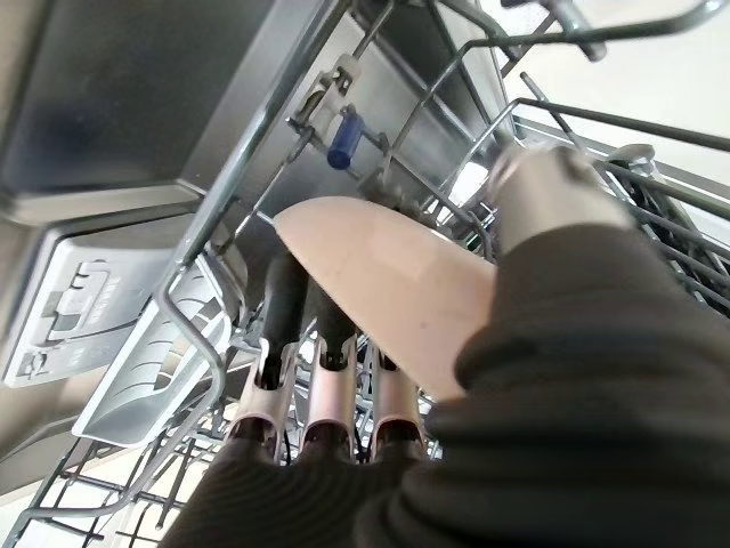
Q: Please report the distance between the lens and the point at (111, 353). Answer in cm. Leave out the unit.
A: 22.5
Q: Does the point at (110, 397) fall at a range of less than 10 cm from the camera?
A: no
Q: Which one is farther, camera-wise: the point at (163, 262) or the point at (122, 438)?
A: point at (122, 438)
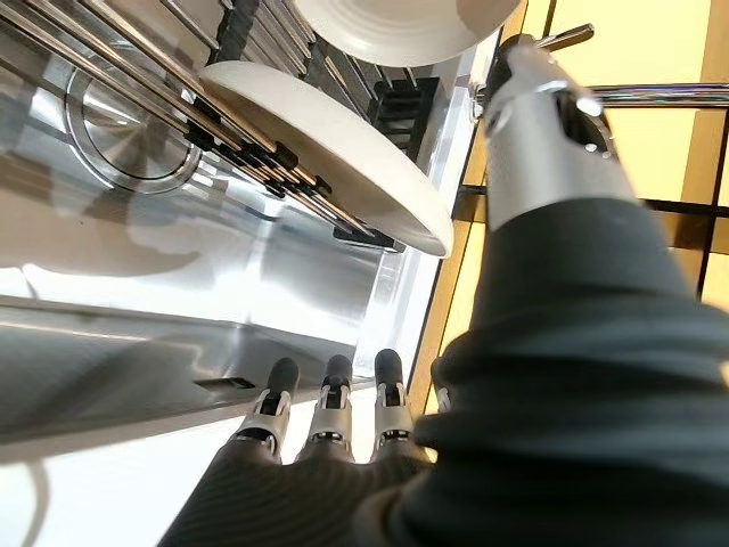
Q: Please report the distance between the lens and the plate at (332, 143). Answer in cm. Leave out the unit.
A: 13.8
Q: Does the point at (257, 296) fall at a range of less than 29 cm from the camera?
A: no
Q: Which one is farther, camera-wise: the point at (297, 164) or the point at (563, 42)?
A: point at (563, 42)
